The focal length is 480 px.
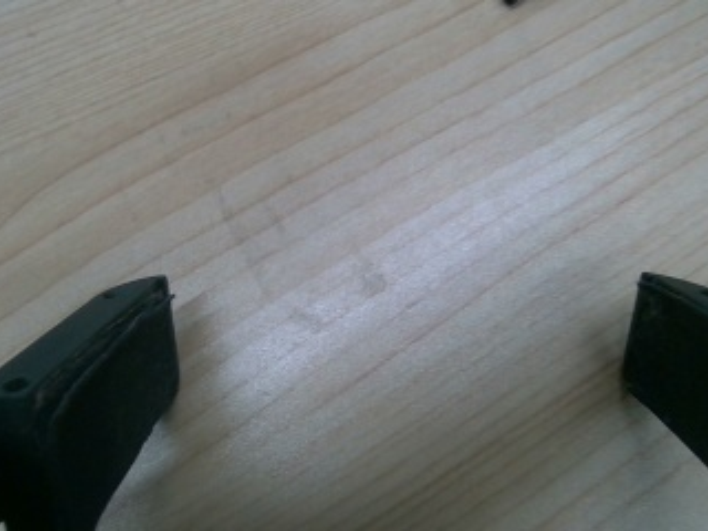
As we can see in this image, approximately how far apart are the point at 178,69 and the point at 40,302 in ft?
0.216

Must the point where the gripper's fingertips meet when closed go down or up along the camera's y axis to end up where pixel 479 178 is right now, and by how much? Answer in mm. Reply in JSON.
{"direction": "up", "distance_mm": 28}

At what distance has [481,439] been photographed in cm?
9.8

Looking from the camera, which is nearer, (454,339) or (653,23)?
(454,339)

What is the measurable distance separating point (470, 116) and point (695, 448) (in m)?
0.083

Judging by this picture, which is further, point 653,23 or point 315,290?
point 653,23

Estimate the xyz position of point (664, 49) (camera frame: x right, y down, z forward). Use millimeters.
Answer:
(81, -56, 125)

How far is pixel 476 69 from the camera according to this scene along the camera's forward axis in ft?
0.404

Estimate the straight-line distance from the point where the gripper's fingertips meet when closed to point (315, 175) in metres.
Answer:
0.034

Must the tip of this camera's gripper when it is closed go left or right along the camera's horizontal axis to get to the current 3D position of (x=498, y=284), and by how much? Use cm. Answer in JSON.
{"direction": "right", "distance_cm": 2.4}

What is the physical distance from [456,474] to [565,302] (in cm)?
4.4

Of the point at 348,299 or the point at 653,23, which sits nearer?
the point at 348,299

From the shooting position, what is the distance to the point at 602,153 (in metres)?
0.116

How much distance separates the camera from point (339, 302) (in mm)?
106

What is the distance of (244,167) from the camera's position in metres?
0.115

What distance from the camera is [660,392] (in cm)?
8.1

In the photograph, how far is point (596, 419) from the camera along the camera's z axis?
99 millimetres

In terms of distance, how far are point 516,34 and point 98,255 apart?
0.388 feet

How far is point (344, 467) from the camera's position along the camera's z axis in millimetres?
97

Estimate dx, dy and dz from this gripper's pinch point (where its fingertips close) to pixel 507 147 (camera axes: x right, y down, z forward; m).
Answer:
(0.029, -0.036, 0.003)

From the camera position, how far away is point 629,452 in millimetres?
97

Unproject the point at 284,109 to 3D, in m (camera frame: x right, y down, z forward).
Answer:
(-0.017, -0.039, 0.120)

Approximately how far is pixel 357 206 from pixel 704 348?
0.071 meters

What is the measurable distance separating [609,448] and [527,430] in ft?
0.055

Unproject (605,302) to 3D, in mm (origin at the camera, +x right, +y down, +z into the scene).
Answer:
(55, 8, 106)
